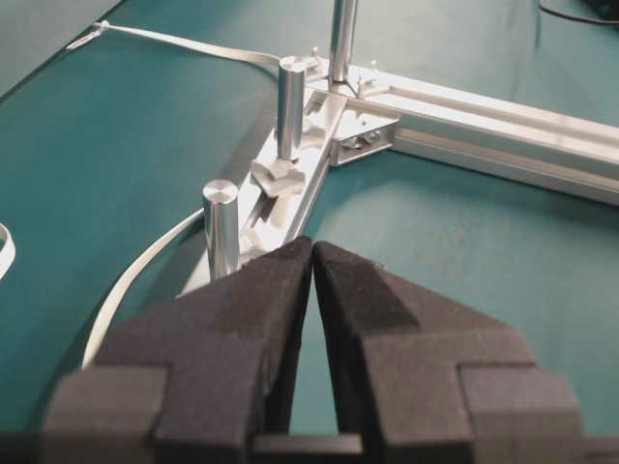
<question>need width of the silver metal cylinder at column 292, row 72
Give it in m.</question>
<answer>0.010</answer>
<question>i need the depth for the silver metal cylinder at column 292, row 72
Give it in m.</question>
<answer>0.250</answer>
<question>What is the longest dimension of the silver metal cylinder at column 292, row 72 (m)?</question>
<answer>0.047</answer>
